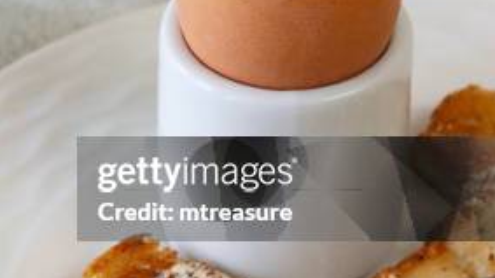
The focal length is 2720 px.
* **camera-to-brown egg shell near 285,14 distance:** 0.502 m.
